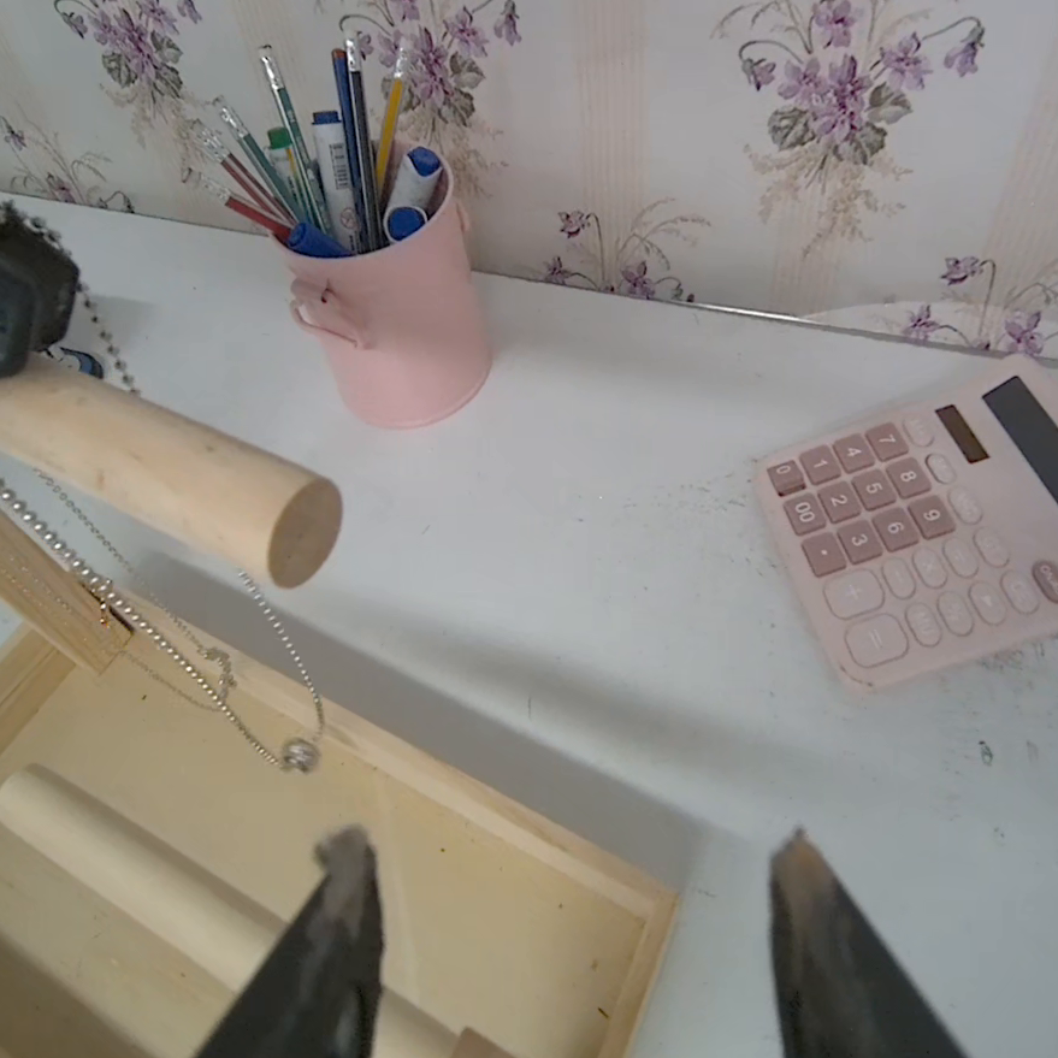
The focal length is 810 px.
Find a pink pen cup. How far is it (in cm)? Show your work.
Location: (389, 305)
Opposite edges: (324, 348), (476, 292)
Size in the image = sqrt((476 - 324)^2 + (348 - 292)^2) = 162 px
Real size ≈ 8.3 cm
Depth = focal length * real size / size in the image = 810 * 8.3 / 162 = 41.5 cm
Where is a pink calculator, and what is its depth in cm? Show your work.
Location: (967, 526)
Opposite edges: (917, 398), (1015, 644)
Size in the image = sqrt((1015 - 917)^2 + (644 - 398)^2) = 265 px
Real size ≈ 11.9 cm
Depth = focal length * real size / size in the image = 810 * 11.9 / 265 = 36.4 cm
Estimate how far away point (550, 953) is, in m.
0.295
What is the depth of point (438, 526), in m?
0.416
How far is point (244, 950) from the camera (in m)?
0.177
